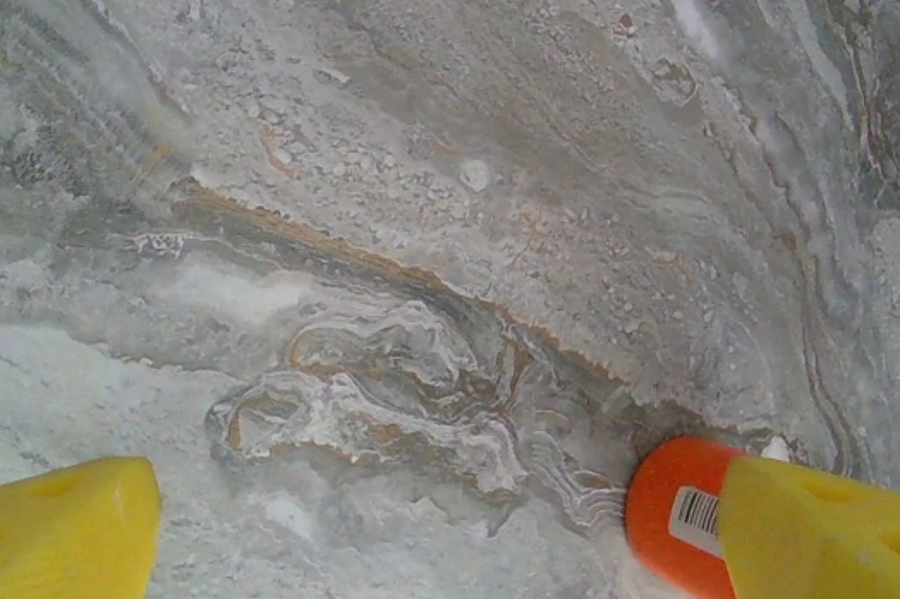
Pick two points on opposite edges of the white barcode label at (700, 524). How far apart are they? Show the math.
Real span ≈ 1.7 cm
Opposite edges: (691, 545), (713, 496)
Span in the image = √((713 - 691)² + (545 - 496)²) = 54 px
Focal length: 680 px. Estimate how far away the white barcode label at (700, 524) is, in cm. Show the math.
Distance from the camera = focal length · real span / span in the image = 680 · 1.7 / 54 = 21.4 cm
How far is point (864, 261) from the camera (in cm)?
30.1
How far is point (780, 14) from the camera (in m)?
0.278
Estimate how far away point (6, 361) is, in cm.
16.1
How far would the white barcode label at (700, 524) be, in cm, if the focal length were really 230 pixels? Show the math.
Distance from the camera = focal length · real span / span in the image = 230 · 1.7 / 54 = 7.2 cm
